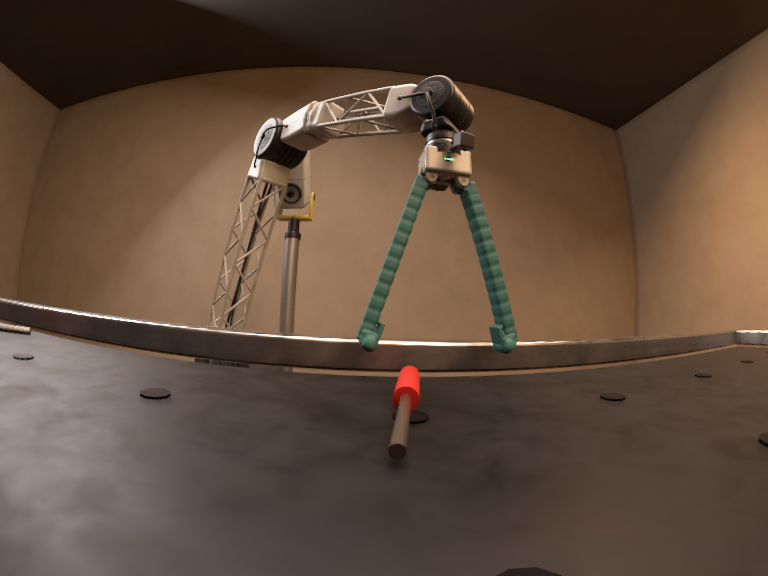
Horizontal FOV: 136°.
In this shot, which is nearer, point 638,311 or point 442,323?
point 442,323

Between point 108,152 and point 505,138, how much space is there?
3.626m

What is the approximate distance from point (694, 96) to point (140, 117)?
4.977 meters

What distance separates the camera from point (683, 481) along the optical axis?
11.1 cm

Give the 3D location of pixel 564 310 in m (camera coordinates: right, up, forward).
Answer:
(1.492, -0.186, 2.382)

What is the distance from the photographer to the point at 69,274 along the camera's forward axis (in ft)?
6.334

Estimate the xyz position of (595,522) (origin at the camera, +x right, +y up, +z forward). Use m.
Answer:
(0.104, -0.115, 0.104)

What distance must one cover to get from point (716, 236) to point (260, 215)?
305.3cm

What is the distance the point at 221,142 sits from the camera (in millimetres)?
2170

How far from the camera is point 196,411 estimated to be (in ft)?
0.809

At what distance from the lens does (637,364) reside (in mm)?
540

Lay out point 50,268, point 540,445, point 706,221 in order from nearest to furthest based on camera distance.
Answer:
point 540,445 < point 706,221 < point 50,268

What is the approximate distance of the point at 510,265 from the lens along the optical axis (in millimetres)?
2349

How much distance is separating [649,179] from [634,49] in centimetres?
128.6

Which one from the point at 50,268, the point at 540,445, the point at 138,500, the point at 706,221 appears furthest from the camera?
the point at 50,268

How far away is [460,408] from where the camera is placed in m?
0.326

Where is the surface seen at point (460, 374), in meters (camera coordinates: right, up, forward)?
(0.557, -0.630, 2.249)

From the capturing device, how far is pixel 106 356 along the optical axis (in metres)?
0.376

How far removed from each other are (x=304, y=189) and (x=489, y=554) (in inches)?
42.90

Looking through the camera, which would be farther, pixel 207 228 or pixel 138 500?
pixel 207 228

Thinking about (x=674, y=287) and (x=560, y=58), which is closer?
(x=560, y=58)

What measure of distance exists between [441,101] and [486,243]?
0.797ft

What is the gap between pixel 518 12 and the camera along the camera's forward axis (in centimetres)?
151.6
